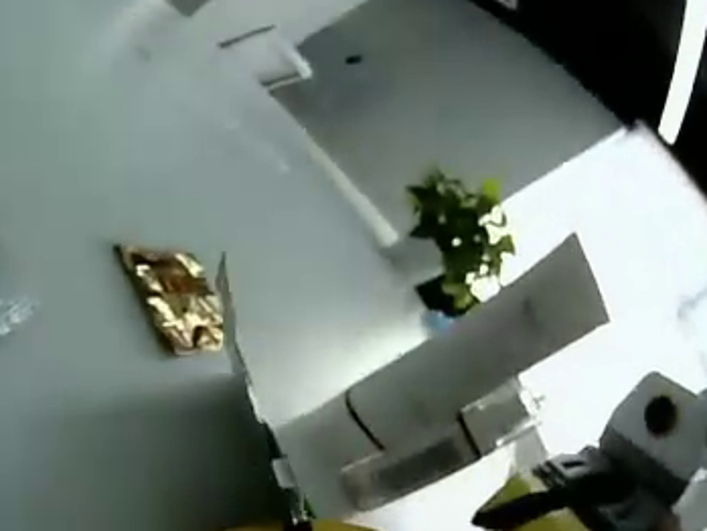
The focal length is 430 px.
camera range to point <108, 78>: 28.8 centimetres
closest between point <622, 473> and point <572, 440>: point <622, 473>
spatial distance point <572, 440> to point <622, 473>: 230.2 centimetres
